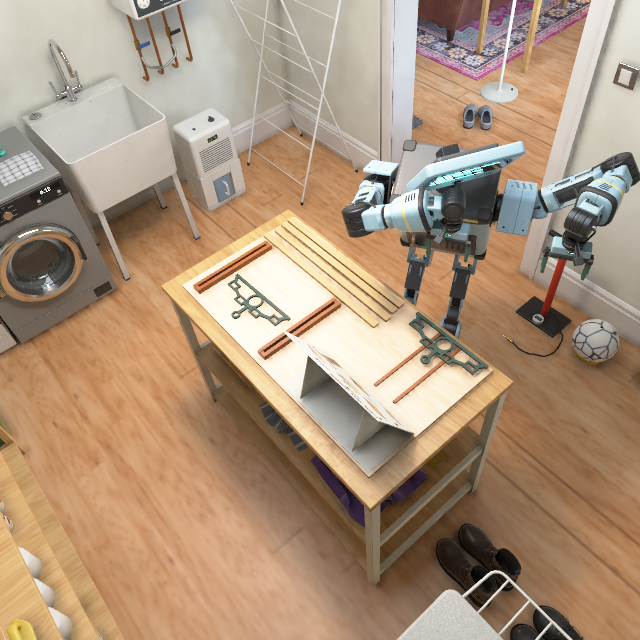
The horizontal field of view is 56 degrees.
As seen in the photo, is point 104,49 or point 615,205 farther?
point 104,49

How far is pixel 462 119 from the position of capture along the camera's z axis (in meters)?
4.332

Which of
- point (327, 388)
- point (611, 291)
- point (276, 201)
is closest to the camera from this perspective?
point (327, 388)

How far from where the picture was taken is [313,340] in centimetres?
208.9

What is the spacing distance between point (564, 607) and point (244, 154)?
3.371 m

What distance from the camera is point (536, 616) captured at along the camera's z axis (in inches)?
87.72

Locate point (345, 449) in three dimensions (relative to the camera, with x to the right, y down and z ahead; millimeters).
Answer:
(78, 395, 1815)

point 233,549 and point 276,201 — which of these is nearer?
point 233,549

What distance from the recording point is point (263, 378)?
201.9 cm

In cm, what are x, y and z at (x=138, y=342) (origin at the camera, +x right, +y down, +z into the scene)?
(-99.2, 12.3, 325.3)

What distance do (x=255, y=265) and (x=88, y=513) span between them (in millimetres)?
1369

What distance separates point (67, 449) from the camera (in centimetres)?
287.0

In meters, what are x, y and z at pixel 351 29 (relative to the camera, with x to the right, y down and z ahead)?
(0.179, -1.653, 3.386)

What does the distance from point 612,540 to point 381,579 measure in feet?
3.127

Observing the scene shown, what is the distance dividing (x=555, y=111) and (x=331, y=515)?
3386 millimetres

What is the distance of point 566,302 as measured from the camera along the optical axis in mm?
3203

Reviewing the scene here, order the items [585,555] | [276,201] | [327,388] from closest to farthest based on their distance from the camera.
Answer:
1. [327,388]
2. [585,555]
3. [276,201]

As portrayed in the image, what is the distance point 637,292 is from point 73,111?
9.972 ft

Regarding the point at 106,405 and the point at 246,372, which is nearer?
the point at 246,372

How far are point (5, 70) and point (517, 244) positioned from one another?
2.910m

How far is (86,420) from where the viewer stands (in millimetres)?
2965

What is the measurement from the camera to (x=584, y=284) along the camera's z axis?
3047 millimetres

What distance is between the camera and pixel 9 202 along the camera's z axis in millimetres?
2780
